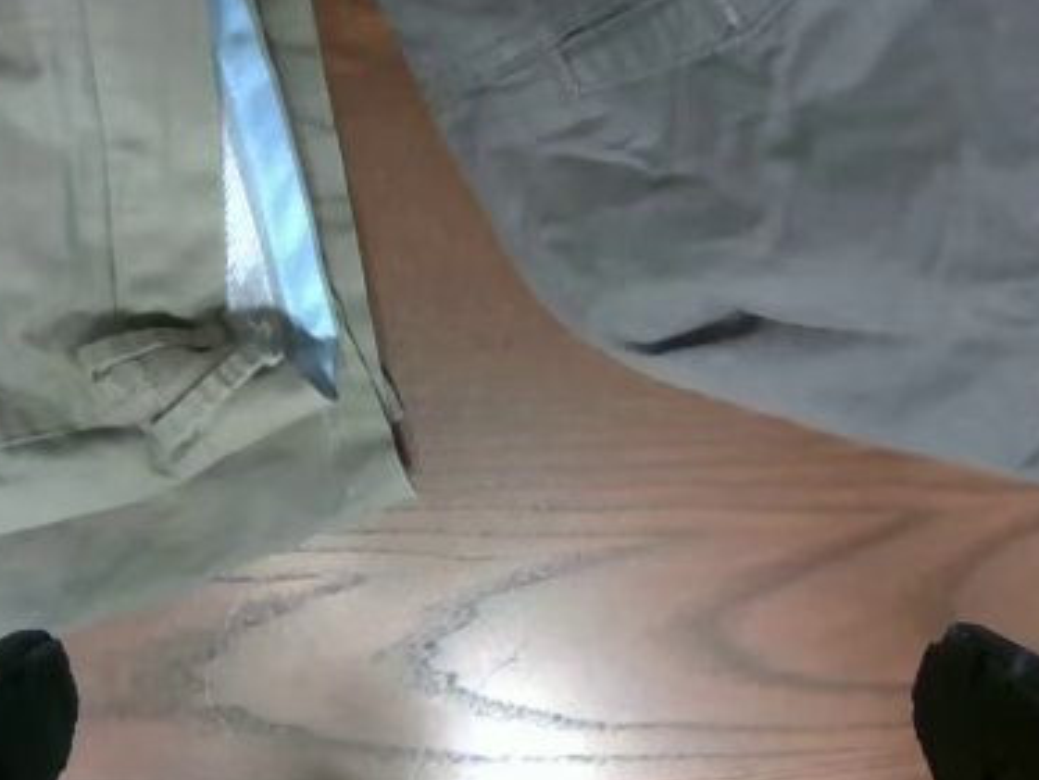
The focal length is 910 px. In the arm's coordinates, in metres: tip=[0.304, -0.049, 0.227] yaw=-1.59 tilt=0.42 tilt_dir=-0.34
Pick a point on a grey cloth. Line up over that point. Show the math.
Grey cloth: pixel (909, 120)
Spot straight below the gripper: (403, 409)
Gap right in the picture: about 0.191 m
Gap up in the picture: about 0.111 m
Picture right, in the arm's axes = (cos(yaw), sin(yaw)) = (cos(-1.59), sin(-1.59)) = (-0.019, -1.000)
Picture up, in the arm's axes = (-sin(yaw), cos(yaw)) = (1.000, -0.019)
Move = gap right * picture right + gap up * picture up = 0.191 * (-0.019, -1.000) + 0.111 * (1.000, -0.019) = (0.107, -0.193) m
Target = tip + move = (0.304, -0.049) + (0.107, -0.193) = (0.411, -0.242) m
Distance to move = sqrt(0.107^2 + (-0.193)^2) = 0.221 m
Lined up already (within 0.02 m)? 0.221 >= 0.02, so no
